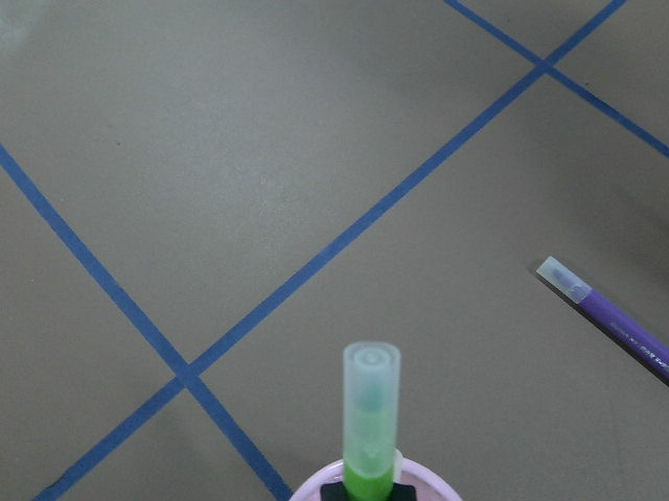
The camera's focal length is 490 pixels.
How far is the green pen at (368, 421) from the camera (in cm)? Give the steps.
Real span ≈ 1.6 cm
Edges: (344, 421), (397, 421)
Apparent span = 397 - 344 = 53 px
Distance = focal length · real span / apparent span = 490 · 1.6 / 53 = 14.8 cm
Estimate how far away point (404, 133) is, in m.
0.40
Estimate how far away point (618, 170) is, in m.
0.39
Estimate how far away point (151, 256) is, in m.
0.35
